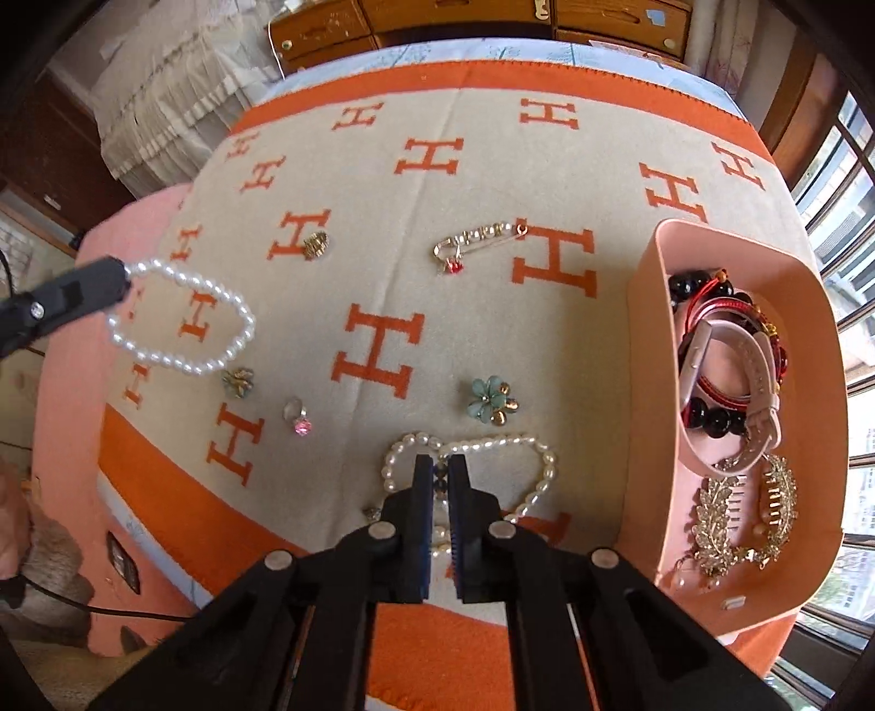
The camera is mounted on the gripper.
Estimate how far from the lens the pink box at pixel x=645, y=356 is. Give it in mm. 125 mm
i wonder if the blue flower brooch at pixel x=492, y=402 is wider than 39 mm no
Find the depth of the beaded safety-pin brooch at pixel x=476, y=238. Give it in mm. 176 mm
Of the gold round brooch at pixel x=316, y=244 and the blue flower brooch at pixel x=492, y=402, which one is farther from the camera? the gold round brooch
